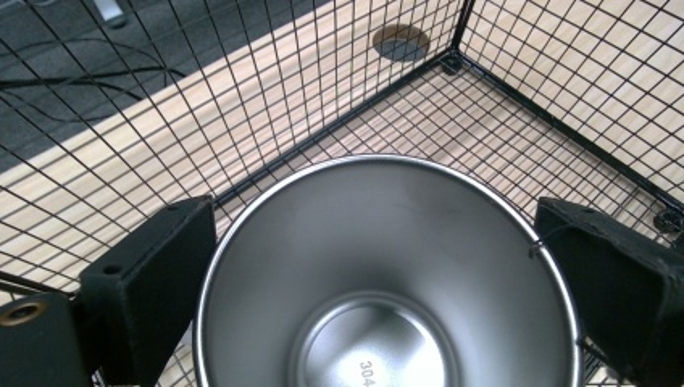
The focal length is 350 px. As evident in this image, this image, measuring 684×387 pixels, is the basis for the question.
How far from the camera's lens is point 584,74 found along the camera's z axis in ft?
0.93

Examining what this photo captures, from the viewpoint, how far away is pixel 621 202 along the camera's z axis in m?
0.23

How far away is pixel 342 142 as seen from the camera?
0.819 feet

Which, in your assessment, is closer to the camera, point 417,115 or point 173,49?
point 417,115

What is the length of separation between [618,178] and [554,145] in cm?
4.5

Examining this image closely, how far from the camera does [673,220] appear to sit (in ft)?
0.70

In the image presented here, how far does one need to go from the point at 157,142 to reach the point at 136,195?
0.147 feet

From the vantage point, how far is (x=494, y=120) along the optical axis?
0.852 ft

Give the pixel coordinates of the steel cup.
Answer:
(387,282)

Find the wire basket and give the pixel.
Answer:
(523, 104)

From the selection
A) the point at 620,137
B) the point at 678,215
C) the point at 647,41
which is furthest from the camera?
the point at 647,41

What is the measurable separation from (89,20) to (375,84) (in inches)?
60.56

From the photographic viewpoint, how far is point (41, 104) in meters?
1.12

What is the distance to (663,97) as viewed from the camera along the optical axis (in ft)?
0.88

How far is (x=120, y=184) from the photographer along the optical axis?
0.24m

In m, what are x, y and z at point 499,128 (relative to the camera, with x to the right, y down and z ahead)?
(0.117, -0.047, 0.256)

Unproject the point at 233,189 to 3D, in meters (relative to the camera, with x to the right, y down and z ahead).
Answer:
(-0.069, -0.002, 0.226)

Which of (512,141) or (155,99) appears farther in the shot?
(155,99)
